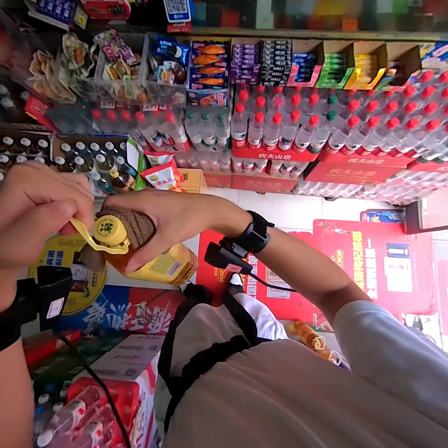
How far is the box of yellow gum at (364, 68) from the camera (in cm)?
73.2
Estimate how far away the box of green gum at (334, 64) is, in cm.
73.4
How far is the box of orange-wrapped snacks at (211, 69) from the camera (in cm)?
75.3
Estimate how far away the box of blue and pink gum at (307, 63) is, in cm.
73.1
